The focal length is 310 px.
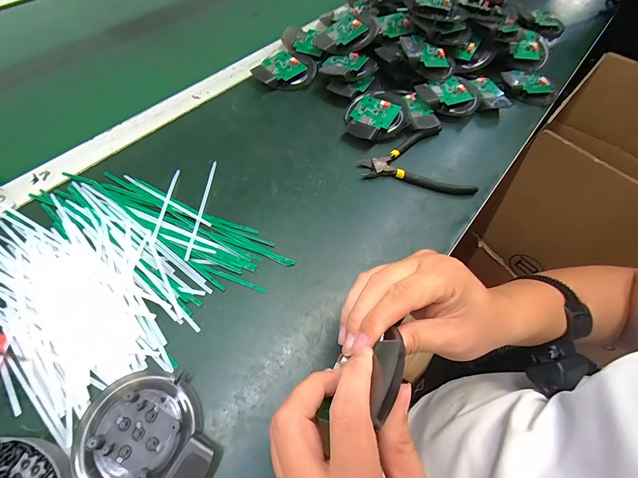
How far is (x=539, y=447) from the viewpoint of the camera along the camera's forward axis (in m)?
0.246

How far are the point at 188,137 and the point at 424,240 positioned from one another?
33.4 centimetres

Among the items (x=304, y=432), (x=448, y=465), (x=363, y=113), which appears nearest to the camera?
(x=304, y=432)

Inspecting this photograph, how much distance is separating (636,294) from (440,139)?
0.933 feet

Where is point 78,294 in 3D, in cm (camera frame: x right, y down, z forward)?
(-22.7, 5.3, 29.7)

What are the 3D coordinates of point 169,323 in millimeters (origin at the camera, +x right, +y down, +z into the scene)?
(-140, 79, 293)

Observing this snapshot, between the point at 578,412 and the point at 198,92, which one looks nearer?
the point at 578,412

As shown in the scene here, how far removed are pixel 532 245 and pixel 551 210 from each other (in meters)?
0.099

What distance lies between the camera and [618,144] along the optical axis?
791mm

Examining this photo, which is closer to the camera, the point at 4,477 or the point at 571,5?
the point at 4,477

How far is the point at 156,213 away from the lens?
35.4cm

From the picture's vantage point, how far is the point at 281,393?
27.1 cm

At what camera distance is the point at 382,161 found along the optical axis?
1.351 ft

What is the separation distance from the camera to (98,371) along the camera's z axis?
0.267 meters

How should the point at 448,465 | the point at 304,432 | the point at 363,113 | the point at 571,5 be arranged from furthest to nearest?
1. the point at 571,5
2. the point at 363,113
3. the point at 448,465
4. the point at 304,432

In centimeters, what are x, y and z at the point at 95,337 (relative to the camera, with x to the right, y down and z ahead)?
(-19.9, 8.8, 28.0)

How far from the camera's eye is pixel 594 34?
26.58 inches

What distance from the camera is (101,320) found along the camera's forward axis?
0.287m

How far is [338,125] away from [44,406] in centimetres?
43.9

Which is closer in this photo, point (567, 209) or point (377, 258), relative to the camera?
point (377, 258)

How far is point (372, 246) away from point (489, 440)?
0.209 metres

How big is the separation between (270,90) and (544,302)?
44.4 centimetres

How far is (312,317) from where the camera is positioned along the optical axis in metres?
0.309
